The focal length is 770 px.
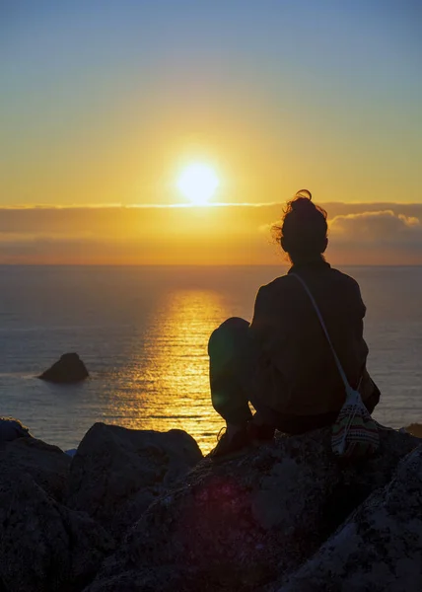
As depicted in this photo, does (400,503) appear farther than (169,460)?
No

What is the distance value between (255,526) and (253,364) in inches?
50.9

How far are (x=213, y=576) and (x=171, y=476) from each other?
11.2ft

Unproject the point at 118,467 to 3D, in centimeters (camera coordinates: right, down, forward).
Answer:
(-109, 201, 906)

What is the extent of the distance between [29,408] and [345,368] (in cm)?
6956

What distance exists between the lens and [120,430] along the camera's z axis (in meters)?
10.2

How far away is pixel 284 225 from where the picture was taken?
630 cm

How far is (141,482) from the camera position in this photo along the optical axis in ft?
29.4

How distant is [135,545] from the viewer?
21.1ft

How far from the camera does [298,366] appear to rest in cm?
607

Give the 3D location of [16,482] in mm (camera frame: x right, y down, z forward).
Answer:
(-1807, 1734, 7145)

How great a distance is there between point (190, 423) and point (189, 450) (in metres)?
58.3

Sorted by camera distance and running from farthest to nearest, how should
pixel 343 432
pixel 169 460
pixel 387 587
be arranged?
pixel 169 460 > pixel 343 432 > pixel 387 587

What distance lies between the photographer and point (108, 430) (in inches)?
379

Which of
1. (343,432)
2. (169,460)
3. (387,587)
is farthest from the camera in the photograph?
(169,460)

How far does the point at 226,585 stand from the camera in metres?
5.80

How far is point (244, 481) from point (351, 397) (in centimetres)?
118

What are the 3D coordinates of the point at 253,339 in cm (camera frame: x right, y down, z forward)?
(36, 37, 643)

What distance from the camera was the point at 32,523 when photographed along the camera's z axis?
6.81m

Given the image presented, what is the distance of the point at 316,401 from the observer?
618 cm

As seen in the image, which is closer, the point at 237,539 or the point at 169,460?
the point at 237,539

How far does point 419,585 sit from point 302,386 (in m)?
1.96

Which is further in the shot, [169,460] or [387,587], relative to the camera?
[169,460]
